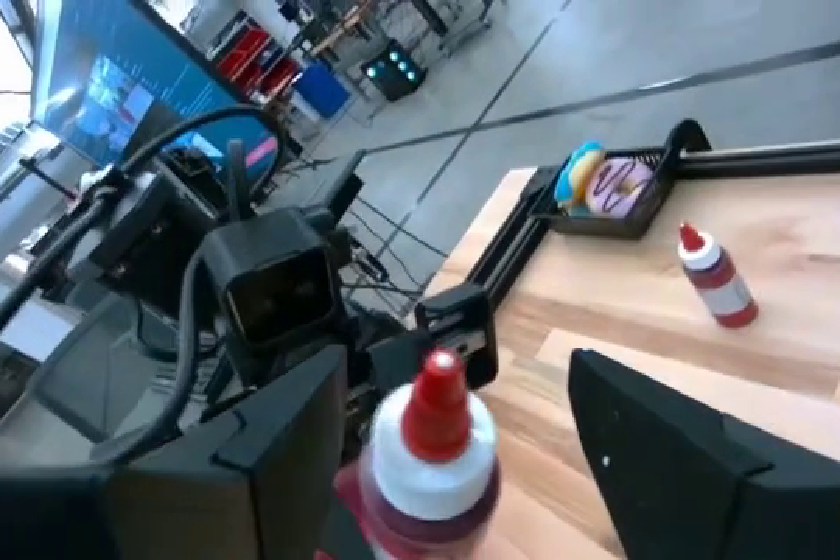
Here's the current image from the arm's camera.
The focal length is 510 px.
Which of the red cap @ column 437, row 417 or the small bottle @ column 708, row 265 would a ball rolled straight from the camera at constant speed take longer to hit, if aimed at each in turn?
The small bottle.
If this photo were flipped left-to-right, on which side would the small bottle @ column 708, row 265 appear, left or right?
Left.
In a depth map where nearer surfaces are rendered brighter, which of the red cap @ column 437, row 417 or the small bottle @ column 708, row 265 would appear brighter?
The red cap.
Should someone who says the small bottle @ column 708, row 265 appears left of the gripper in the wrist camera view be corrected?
Yes.
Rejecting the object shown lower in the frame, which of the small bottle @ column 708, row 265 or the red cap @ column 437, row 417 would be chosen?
The small bottle.
